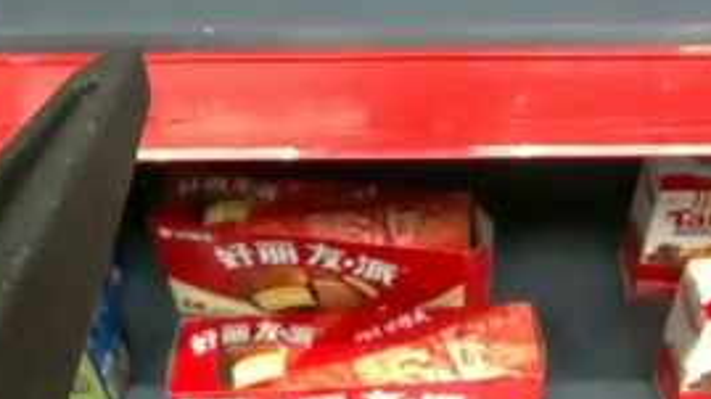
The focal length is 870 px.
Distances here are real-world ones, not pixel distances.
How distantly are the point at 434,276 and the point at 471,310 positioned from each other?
0.06 metres

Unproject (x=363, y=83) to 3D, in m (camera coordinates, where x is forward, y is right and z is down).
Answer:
(0.310, 0.004, -0.042)

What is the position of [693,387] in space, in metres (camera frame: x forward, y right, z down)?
(0.610, 0.241, 0.133)

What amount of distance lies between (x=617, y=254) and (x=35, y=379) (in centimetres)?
69.1

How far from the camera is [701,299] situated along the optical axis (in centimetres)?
56.2

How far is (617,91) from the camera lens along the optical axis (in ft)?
1.01

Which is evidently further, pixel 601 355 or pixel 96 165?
pixel 601 355

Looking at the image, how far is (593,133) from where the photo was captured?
1.030ft

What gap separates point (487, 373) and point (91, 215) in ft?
1.60

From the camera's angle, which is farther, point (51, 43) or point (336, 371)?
point (336, 371)

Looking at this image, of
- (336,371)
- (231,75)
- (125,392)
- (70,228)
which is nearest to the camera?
(70,228)

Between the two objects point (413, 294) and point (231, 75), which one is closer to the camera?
point (231, 75)

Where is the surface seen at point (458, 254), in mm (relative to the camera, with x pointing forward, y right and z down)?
(621, 76, 40)

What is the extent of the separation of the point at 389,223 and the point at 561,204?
0.671 ft

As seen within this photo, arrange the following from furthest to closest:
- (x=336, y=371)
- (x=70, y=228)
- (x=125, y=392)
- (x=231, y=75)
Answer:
(x=125, y=392) → (x=336, y=371) → (x=231, y=75) → (x=70, y=228)

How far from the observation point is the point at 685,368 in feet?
1.96

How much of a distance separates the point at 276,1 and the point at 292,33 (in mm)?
20

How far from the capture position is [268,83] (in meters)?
0.31

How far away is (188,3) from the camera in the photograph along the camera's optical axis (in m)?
0.32

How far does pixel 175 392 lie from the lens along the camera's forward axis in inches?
22.48

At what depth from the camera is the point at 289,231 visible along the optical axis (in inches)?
25.25

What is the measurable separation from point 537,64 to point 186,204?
0.41 meters

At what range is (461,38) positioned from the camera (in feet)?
1.01
